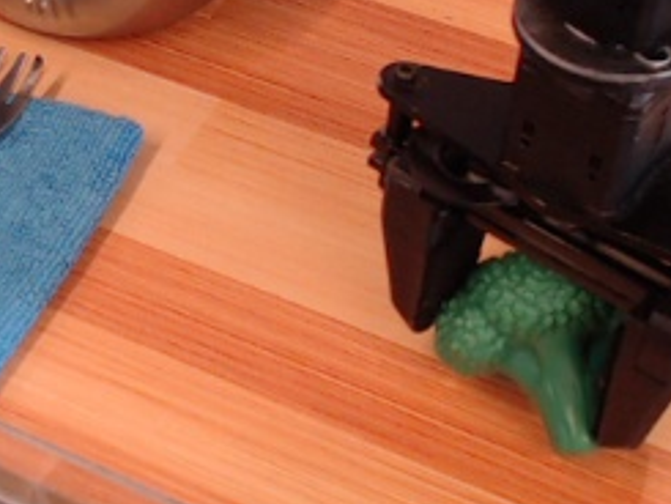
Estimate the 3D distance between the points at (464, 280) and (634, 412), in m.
0.064
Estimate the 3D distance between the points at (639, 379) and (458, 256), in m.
0.062
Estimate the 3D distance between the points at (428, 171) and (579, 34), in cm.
6.7
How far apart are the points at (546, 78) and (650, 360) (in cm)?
6.9
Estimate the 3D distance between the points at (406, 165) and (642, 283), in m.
0.060
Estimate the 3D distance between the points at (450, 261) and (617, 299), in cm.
5.0
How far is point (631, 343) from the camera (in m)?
0.364
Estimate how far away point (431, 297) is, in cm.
41.3
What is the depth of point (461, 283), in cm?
42.6
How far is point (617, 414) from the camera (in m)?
0.382
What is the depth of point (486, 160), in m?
0.370
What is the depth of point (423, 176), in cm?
38.6
